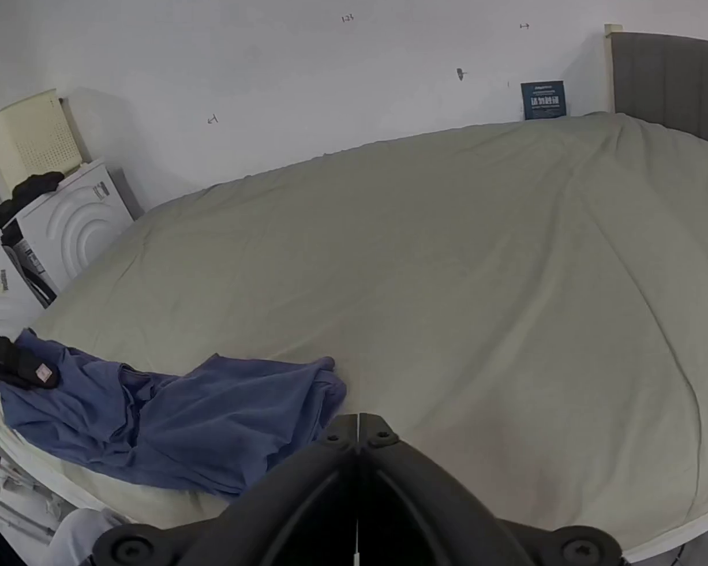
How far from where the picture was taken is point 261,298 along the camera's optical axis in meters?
0.490

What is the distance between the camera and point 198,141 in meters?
1.246

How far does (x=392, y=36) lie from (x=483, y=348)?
1110 millimetres

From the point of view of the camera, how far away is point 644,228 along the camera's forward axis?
35.9 cm

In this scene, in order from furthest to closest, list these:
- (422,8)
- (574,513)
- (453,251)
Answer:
(422,8) → (453,251) → (574,513)

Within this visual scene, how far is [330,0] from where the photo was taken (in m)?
0.863

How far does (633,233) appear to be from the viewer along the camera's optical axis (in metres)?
0.359

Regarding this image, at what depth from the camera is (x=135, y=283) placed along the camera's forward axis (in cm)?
68.4

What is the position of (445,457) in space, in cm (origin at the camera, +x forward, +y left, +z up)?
(23.8, -7.5, -14.3)

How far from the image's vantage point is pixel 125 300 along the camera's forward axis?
62.8cm

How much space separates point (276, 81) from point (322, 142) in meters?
0.306

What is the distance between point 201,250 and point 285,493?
73.7cm

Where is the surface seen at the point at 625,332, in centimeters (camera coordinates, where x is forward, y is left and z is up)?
(26.2, -28.2, -5.2)

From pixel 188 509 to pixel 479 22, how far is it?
1408 mm

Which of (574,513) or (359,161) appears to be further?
(359,161)

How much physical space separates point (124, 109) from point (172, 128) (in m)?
0.310

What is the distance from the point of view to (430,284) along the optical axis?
1.348 feet

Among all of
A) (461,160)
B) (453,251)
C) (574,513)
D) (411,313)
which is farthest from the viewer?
(461,160)

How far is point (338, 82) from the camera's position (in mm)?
1054

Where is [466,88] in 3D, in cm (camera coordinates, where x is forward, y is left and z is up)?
(100.6, -40.5, 70.2)

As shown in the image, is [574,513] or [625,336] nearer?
[574,513]

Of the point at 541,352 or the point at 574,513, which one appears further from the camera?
the point at 541,352

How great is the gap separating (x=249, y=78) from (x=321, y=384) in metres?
1.227
